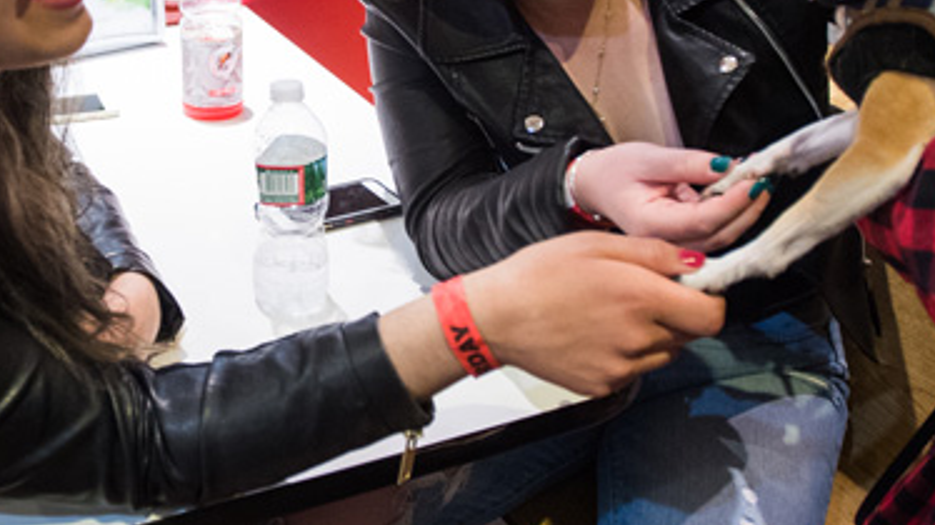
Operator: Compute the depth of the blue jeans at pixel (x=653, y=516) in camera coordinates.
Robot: 1042 millimetres
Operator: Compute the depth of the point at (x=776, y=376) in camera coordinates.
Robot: 1108 millimetres
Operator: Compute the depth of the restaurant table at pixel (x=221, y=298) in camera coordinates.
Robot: 1056 millimetres
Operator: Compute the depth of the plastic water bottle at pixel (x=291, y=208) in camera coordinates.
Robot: 1094 millimetres
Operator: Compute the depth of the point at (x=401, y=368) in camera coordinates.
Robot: 841 millimetres
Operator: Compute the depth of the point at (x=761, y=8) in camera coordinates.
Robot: 1101 millimetres
